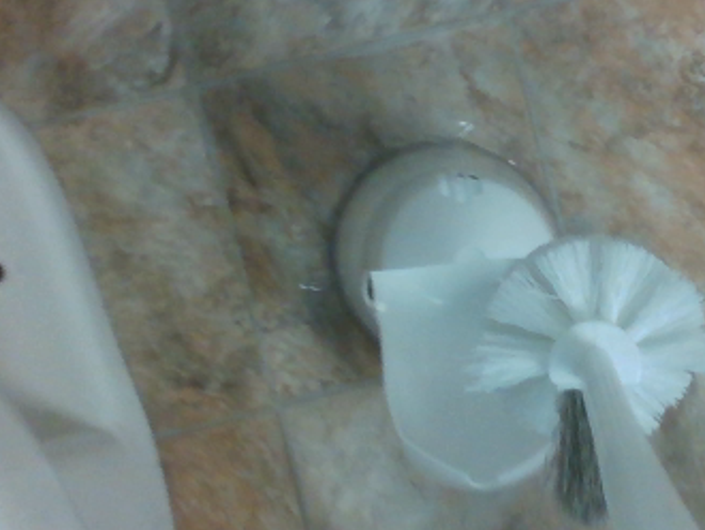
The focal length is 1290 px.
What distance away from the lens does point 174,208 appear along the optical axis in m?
0.786

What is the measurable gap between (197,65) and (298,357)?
7.35 inches

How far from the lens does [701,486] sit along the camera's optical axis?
78.4 cm

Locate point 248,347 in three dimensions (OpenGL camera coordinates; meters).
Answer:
(-0.062, -0.050, -0.789)

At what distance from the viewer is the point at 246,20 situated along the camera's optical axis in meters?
0.779

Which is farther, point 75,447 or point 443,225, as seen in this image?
point 75,447

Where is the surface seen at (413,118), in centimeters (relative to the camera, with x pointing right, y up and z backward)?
(3.7, 8.9, -78.0)

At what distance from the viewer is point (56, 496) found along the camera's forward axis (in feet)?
1.532

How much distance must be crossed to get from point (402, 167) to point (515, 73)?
97mm

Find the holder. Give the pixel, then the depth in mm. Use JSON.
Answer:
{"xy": [441, 347], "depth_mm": 670}

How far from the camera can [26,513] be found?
1.460 ft

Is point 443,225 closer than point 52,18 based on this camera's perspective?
Yes

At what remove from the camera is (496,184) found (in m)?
0.628

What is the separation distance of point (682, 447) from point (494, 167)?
207 millimetres

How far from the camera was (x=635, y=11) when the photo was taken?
0.771 m

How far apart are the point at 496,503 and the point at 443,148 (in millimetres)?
218

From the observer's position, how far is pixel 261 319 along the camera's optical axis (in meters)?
0.788
